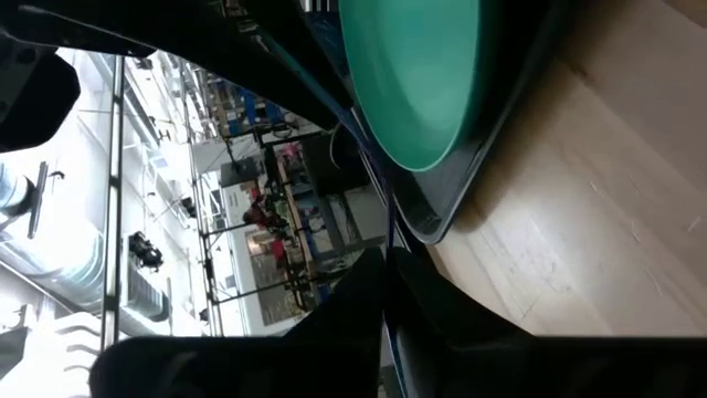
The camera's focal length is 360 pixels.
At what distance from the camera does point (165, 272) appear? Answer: 3.80m
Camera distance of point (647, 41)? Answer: 0.15m
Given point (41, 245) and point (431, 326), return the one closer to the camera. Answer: point (431, 326)
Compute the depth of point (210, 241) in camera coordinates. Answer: 4.15m
